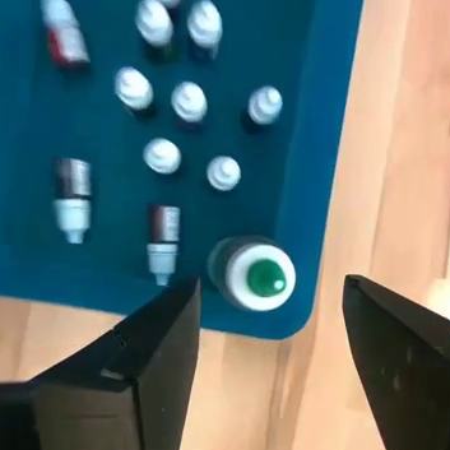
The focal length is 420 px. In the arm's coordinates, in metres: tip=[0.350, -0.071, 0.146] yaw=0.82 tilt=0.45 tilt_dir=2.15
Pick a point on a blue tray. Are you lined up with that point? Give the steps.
Blue tray: at (29, 115)
Going straight down, the gripper lands at: (252, 286)
Error right in the picture ≈ -0.121 m
Error up in the picture ≈ 0.096 m
Picture right, in the arm's axes = (cos(yaw), sin(yaw)) = (cos(0.82), sin(0.82)) = (0.682, 0.731)
Picture up, in the arm's axes = (-sin(yaw), cos(yaw)) = (-0.731, 0.682)
Move = error right × picture right + error up × picture up = -0.121 × (0.682, 0.731) + 0.096 × (-0.731, 0.682) = (-0.153, -0.023) m
New position = tip + move = (0.350, -0.071) + (-0.153, -0.023) = (0.197, -0.094) m
Distance to move = √((-0.153)² + (-0.023)²) = 0.155 m
Lined up (within 0.02 m)? 0.155 ≥ 0.02, so no
